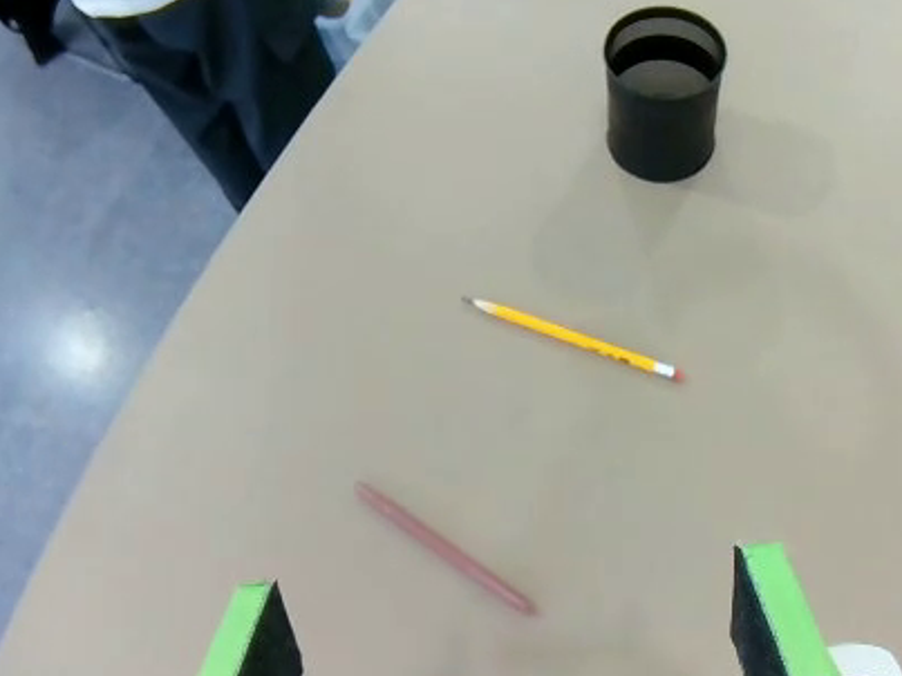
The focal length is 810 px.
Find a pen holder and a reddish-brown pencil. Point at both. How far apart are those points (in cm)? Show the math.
Pen holder: pixel (663, 52), depth ≈ 53.9 cm
Reddish-brown pencil: pixel (435, 542), depth ≈ 51.0 cm
Offset in the image plane ≈ 36.9 cm
Depth offset = 53.9 - 51.0 = 2.9 cm
Straight-line distance = √(offset in the image plane² + depth offset²) = √(36.9² + 2.9²) = 37.0 cm
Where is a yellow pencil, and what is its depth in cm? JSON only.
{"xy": [509, 314], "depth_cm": 56.0}
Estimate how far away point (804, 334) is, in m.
0.527
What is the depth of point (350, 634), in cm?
49.9
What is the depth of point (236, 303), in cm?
59.9
